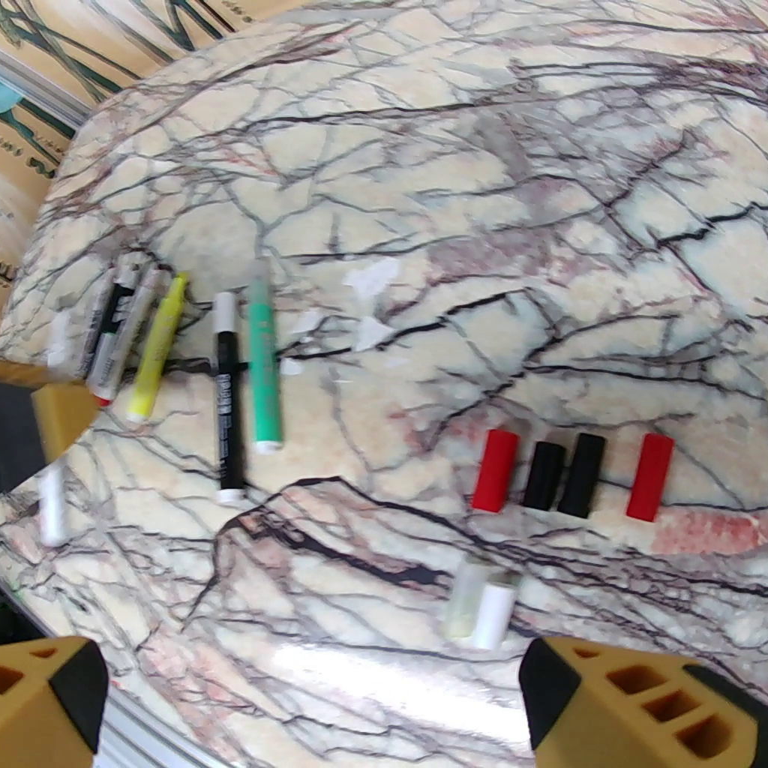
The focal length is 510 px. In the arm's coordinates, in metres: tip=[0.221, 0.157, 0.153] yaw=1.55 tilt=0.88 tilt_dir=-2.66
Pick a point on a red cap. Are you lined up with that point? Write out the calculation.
Red cap: at (496, 468)
Spot straight below the gripper: (489, 567)
Error right in the picture ≈ 0.006 m
Error up in the picture ≈ 0.047 m
Picture right, in the arm's axes = (cos(yaw), sin(yaw)) = (cos(1.55), sin(1.55)) = (0.021, 1.000)
Picture up, in the arm's axes = (-sin(yaw), cos(yaw)) = (-1.000, 0.021)
Move = error right × picture right + error up × picture up = 0.006 × (0.021, 1.000) + 0.047 × (-1.000, 0.021) = (-0.047, 0.007) m
Target = tip + move = (0.221, 0.157) + (-0.047, 0.007) = (0.174, 0.164) m
Distance to move = √((-0.047)² + 0.007²) = 0.048 m
Lined up (within 0.02 m)? 0.048 ≥ 0.02, so no
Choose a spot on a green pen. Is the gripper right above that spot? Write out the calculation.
Green pen: at (263, 366)
Spot straight below the gripper: (489, 567)
Error right in the picture ≈ -0.131 m
Error up in the picture ≈ 0.120 m
Picture right, in the arm's axes = (cos(yaw), sin(yaw)) = (cos(1.55), sin(1.55)) = (0.021, 1.000)
Picture up, in the arm's axes = (-sin(yaw), cos(yaw)) = (-1.000, 0.021)
Move = error right × picture right + error up × picture up = -0.131 × (0.021, 1.000) + 0.120 × (-1.000, 0.021) = (-0.123, -0.128) m
Target = tip + move = (0.221, 0.157) + (-0.123, -0.128) = (0.098, 0.029) m
Distance to move = √((-0.123)² + (-0.128)²) = 0.178 m
Lined up (within 0.02 m)? 0.178 ≥ 0.02, so no
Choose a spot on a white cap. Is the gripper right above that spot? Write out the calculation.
White cap: at (223, 307)
Spot straight below the gripper: (489, 567)
Error right in the picture ≈ -0.166 m
Error up in the picture ≈ 0.169 m
Picture right, in the arm's axes = (cos(yaw), sin(yaw)) = (cos(1.55), sin(1.55)) = (0.021, 1.000)
Picture up, in the arm's axes = (-sin(yaw), cos(yaw)) = (-1.000, 0.021)
Move = error right × picture right + error up × picture up = -0.166 × (0.021, 1.000) + 0.169 × (-1.000, 0.021) = (-0.172, -0.162) m
Target = tip + move = (0.221, 0.157) + (-0.172, -0.162) = (0.049, -0.005) m
Distance to move = √((-0.172)² + (-0.162)²) = 0.236 m
Lined up (within 0.02 m)? 0.236 ≥ 0.02, so no
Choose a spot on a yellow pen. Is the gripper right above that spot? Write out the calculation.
Yellow pen: at (170, 310)
Spot straight below the gripper: (489, 567)
Error right in the picture ≈ -0.226 m
Error up in the picture ≈ 0.184 m
Picture right, in the arm's axes = (cos(yaw), sin(yaw)) = (cos(1.55), sin(1.55)) = (0.021, 1.000)
Picture up, in the arm's axes = (-sin(yaw), cos(yaw)) = (-1.000, 0.021)
Move = error right × picture right + error up × picture up = -0.226 × (0.021, 1.000) + 0.184 × (-1.000, 0.021) = (-0.189, -0.222) m
Target = tip + move = (0.221, 0.157) + (-0.189, -0.222) = (0.032, -0.065) m
Distance to move = √((-0.189)² + (-0.222)²) = 0.292 m
Lined up (within 0.02 m)? 0.292 ≥ 0.02, so no
